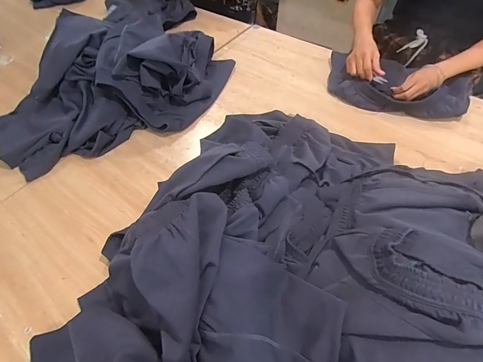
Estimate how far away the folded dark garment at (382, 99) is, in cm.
87.2
